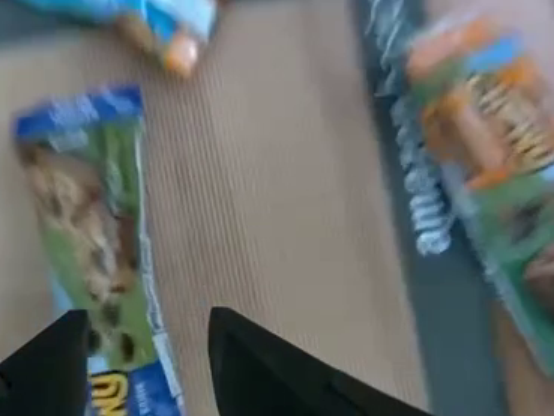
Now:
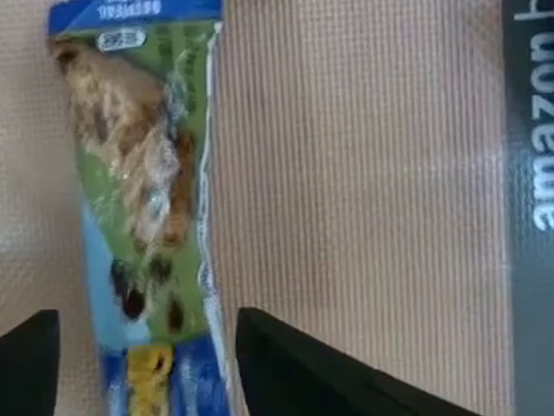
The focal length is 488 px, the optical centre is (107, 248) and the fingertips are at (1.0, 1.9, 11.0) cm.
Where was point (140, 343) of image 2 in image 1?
[100, 372]
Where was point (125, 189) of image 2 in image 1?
[79, 254]
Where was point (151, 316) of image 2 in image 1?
[107, 350]
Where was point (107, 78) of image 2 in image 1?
[58, 170]
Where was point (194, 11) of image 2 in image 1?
[122, 115]
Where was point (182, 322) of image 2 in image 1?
[133, 353]
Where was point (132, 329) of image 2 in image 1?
[93, 362]
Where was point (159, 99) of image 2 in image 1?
[100, 183]
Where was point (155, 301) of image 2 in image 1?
[110, 337]
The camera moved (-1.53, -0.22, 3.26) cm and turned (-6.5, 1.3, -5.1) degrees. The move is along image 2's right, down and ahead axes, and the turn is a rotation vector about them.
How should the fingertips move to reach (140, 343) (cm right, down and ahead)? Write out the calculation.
Match in image 1: (100, 372)
Lens distortion: small
Without the rotation = (100, 372) rotated by (6.5, -1.3, 5.1) degrees = (81, 313)
Disparity in x = 81 - 140 = -59 px
Pixels from centre = 81 - 107 = -26 px
Depth = (focal length * move right - pixels from centre * move ahead) / disparity = (488 * (-1.53) - (-26) * 3.26) / (-59) = (-746.64 - (-84.76)) / (-59) = -661.88 / (-59) = 11.2 cm
Right of the camera = (x - centre x) * depth / focal length = (140 - 107) * 11.2 / 488 = 0.8 cm
Down from the camera = (y - centre y) * depth / focal length = (343 - 248) * 11.2 / 488 = 2.2 cm
Offset = (right, down, depth) - fingertips = (0.8, 2.2, 11.2) - (1.0, 1.9, 11.0) = (-0.2, 0.3, 0.2) cm
Would closing now pinch that exact spot? yes
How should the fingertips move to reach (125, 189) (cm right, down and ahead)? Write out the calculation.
Match in image 1: (79, 254)
Lens distortion: small
Without the rotation = (79, 254) rotated by (6.5, -1.3, 5.1) degrees = (70, 195)
Disparity in x = 70 - 125 = -55 px
Pixels from centre = 70 - 107 = -37 px
Depth = (focal length * move right - pixels from centre * move ahead) / disparity = (488 * (-1.53) - (-37) * 3.26) / (-55) = (-746.64 - (-120.62)) / (-55) = -626.02 / (-55) = 11.4 cm
Right of the camera = (x - centre x) * depth / focal length = (125 - 107) * 11.4 / 488 = 0.4 cm
Down from the camera = (y - centre y) * depth / focal length = (189 - 248) * 11.4 / 488 = -1.4 cm
Offset = (right, down, depth) - fingertips = (0.4, -1.4, 11.4) - (1.0, 1.9, 11.0) = (-0.6, -3.3, 0.4) cm
Would closing now pinch that exact spot? no
